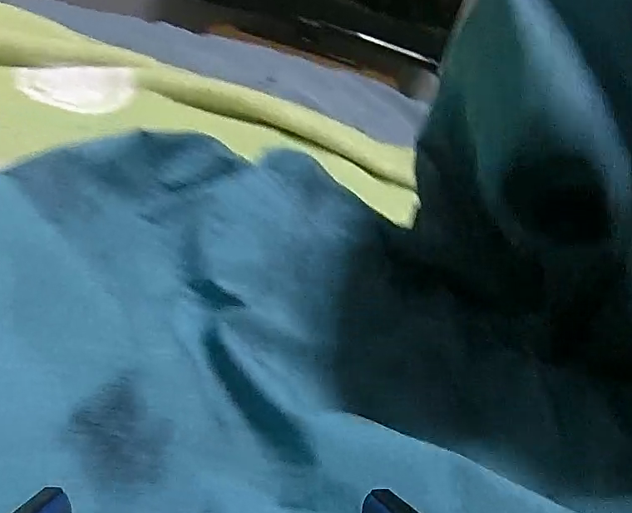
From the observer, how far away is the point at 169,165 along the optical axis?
0.281m

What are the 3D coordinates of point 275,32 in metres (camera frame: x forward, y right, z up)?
(2.001, -0.115, 0.763)

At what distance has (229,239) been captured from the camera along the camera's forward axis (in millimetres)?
275

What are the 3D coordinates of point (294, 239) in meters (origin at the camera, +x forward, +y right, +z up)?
(0.292, -0.010, 0.008)

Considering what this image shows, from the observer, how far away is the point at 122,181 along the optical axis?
0.260 meters

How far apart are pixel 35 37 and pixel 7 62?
1.69 inches

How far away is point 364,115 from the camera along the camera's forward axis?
74.4 cm

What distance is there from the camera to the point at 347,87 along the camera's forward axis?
0.835 metres

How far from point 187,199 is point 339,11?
6.066 ft

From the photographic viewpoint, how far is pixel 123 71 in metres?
0.576

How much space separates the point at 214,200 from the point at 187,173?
0.018m

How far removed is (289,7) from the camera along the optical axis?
1.947 metres

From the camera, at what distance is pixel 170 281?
24.5 cm

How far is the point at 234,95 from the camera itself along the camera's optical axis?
1.906ft

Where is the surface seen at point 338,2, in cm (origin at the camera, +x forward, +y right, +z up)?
(193.2, 9.5, 84.3)
